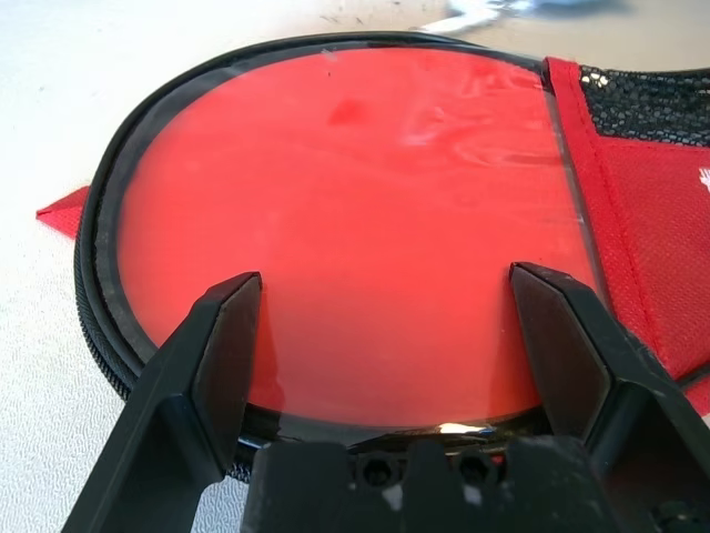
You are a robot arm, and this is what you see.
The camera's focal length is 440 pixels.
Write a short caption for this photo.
Gripper poised over a red zippered pouch
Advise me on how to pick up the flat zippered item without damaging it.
Grip it gently by its dark edge so the glossy plastic doesn't get scratched or creased.
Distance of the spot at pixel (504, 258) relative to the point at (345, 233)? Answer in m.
0.048 m
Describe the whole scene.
Two black gripper fingers reach in from the bottom of the view over a flat item with a rounded end, a glossy red face and a black zippered border. Red fabric and black mesh are attached at its right side, and a small red tab sticks out at the left. It lies on a pale, textured surface, with something blurry and shiny near the top edge.
